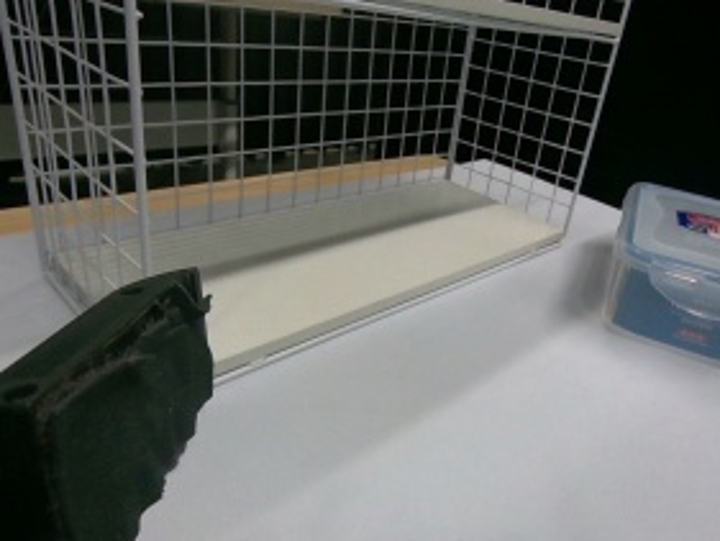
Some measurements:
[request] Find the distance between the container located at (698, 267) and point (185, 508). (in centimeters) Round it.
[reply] 32 cm
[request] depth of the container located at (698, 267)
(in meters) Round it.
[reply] 0.34 m
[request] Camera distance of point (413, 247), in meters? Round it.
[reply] 0.45 m
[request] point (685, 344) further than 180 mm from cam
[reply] Yes
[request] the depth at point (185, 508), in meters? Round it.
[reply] 0.23 m
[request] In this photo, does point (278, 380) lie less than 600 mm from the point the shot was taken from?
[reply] Yes
